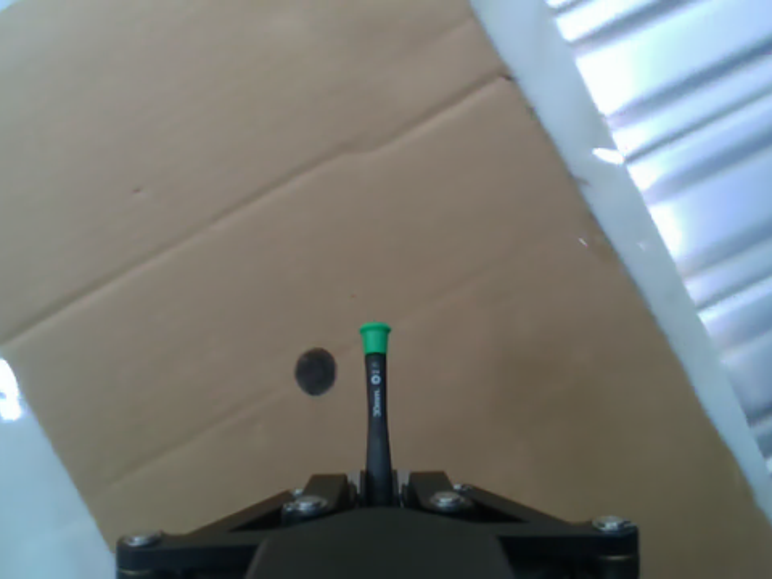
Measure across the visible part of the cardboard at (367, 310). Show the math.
Physical size ≈ 28.7 cm
Edges: (75, 479), (577, 191)
Apparent size = √((577 - 75)² + (479 - 191)²) = 579 px
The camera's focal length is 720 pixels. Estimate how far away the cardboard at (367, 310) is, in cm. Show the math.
Depth = focal length · physical size / apparent size = 720 · 28.7 / 579 = 35.7 cm
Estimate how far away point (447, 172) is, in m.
0.355
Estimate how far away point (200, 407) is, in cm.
36.2
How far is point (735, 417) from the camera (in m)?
0.360
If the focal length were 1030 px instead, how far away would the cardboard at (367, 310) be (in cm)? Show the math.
Depth = focal length · physical size / apparent size = 1030 · 28.7 / 579 = 51.1 cm
